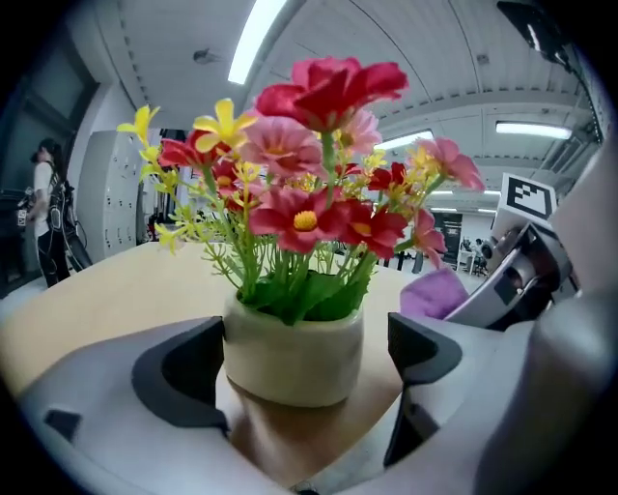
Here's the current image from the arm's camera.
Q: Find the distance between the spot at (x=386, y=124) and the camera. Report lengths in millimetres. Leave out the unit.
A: 1840
